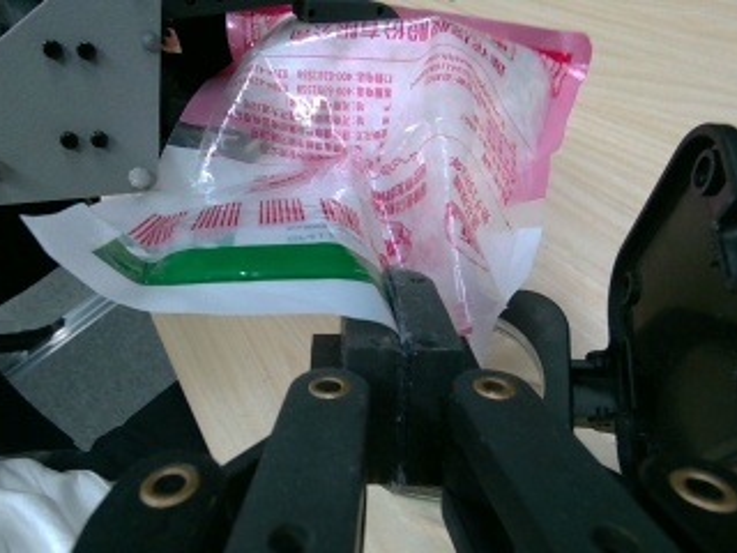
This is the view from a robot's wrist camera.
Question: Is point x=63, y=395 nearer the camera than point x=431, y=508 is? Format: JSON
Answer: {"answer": false}

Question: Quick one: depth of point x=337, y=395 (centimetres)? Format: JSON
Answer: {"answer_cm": 7.2}

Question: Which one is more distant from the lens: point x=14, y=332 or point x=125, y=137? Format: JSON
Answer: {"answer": "point x=14, y=332"}

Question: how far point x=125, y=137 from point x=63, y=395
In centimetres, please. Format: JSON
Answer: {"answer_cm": 131.0}

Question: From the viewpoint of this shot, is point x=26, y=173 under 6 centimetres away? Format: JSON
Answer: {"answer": false}

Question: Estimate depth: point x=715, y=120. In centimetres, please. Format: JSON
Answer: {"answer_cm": 30.4}

